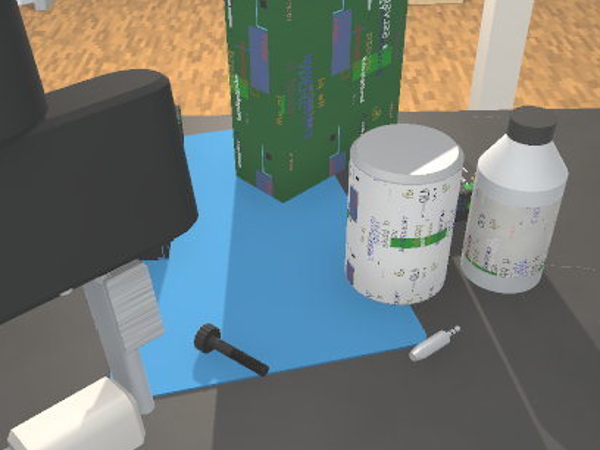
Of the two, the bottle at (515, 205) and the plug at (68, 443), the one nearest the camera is the plug.
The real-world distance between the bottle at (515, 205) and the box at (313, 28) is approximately 20.2 centimeters.
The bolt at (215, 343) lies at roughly 46.6 centimeters from the camera.
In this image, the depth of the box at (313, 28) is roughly 55.1 centimeters.
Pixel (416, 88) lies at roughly 221.6 centimeters from the camera.
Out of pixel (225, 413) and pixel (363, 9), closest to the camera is pixel (225, 413).
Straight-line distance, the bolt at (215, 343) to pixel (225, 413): 4.9 centimeters.
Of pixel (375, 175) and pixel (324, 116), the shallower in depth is pixel (375, 175).
